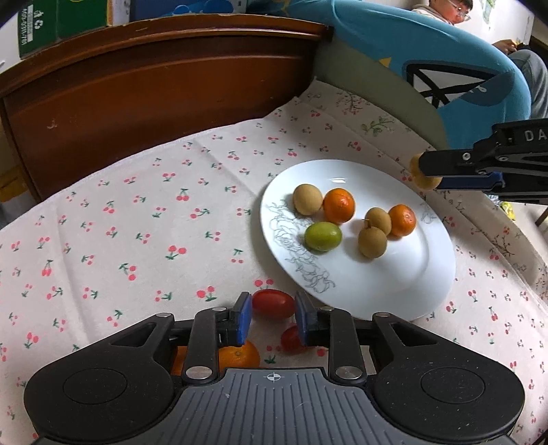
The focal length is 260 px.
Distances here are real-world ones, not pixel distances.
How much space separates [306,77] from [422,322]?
37.7 cm

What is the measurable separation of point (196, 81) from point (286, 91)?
14.7cm

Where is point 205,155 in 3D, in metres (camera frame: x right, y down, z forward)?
(-0.081, -0.093, 0.279)

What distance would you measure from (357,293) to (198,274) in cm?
12.1

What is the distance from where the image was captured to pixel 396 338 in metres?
0.073

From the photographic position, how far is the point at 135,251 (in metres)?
0.189

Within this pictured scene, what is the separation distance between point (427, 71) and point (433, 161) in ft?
0.543

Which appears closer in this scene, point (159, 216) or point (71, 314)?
point (71, 314)

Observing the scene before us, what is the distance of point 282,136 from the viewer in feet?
1.106

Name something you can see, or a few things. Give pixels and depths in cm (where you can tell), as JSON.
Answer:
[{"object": "orange", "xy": [237, 354], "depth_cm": 13.2}, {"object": "red tomato", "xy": [273, 304], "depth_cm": 15.4}, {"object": "green fruit", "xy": [323, 236], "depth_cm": 20.2}, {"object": "white plate", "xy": [376, 287], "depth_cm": 19.4}, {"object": "dark wooden cabinet", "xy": [154, 85], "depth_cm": 24.7}, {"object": "person", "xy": [506, 41]}]

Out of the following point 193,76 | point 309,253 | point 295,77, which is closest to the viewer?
point 309,253

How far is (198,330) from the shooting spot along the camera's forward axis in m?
0.083

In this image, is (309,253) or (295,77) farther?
(295,77)

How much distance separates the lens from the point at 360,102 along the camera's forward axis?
29.9 centimetres

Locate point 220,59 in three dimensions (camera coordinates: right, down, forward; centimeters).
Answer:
(-7.0, -22.6, 26.5)

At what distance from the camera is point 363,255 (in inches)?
8.52

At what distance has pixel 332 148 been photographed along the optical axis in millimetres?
324

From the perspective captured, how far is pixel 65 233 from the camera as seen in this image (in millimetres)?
183
